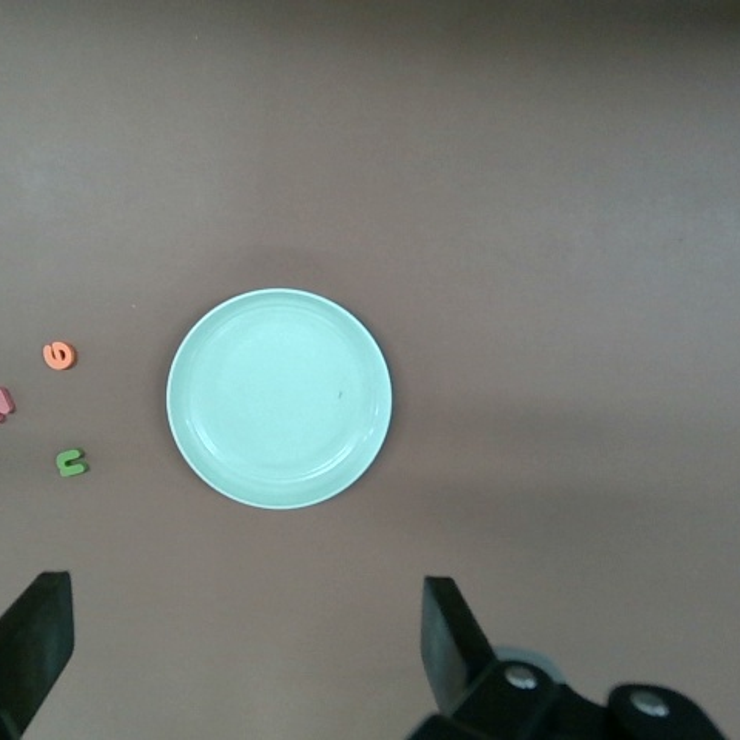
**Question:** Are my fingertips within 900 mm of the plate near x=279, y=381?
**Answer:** yes

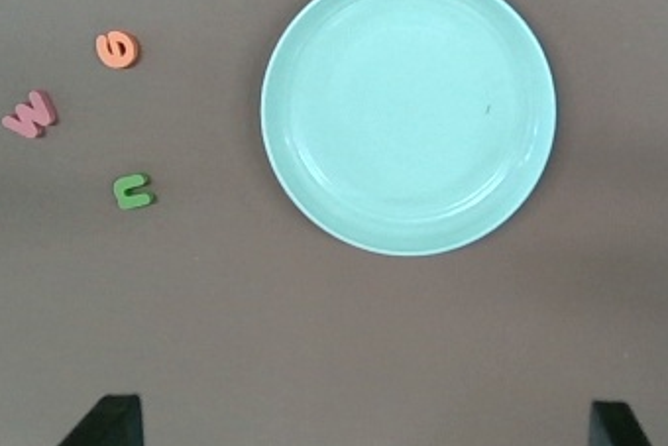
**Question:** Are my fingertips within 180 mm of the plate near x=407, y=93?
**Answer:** no

